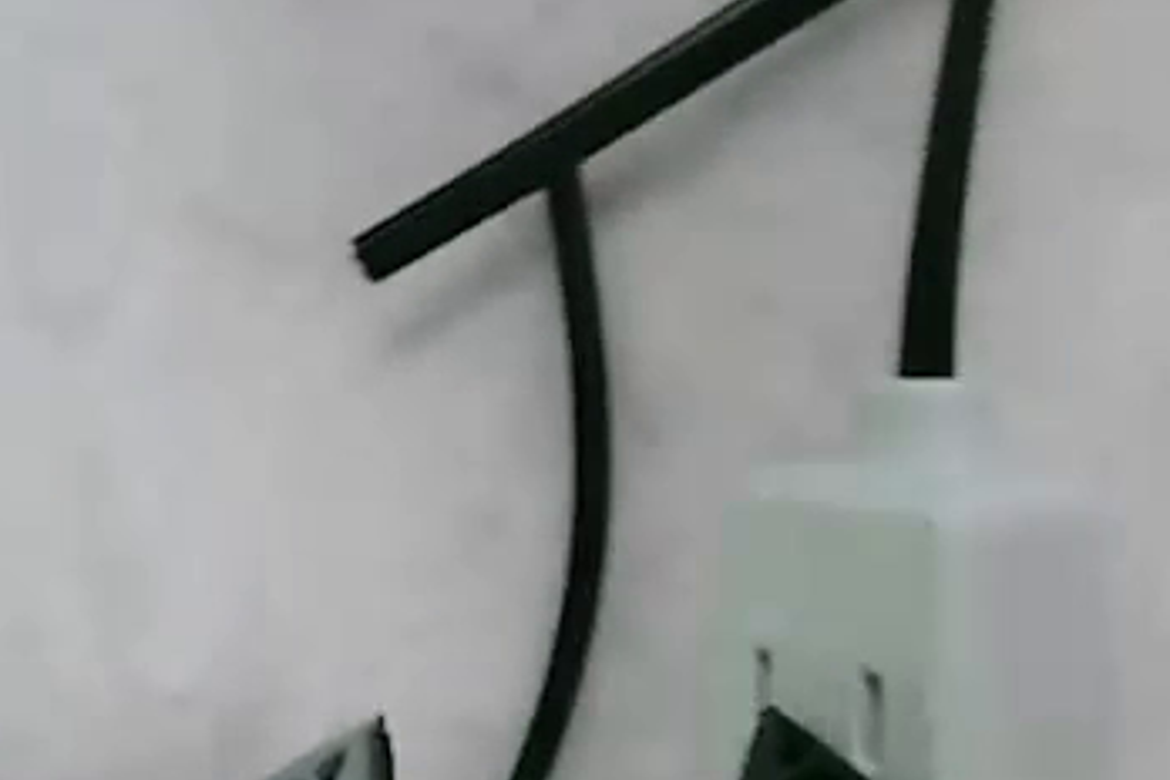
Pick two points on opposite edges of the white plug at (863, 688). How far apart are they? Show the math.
Physical size ≈ 3.6 cm
Endpoints: (711, 685), (1111, 695)
Size in pixels = √((1111 - 711)² + (695 - 685)²) = 400 px
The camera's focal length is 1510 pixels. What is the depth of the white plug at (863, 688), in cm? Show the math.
Depth = focal length × physical size / size in pixels = 1510 × 3.6 / 400 = 13.6 cm
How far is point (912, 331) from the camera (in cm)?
13.6
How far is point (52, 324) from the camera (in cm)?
15.3
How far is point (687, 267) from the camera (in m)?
0.141
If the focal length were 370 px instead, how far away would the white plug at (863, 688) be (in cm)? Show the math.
Depth = focal length × physical size / size in pixels = 370 × 3.6 / 400 = 3.3 cm
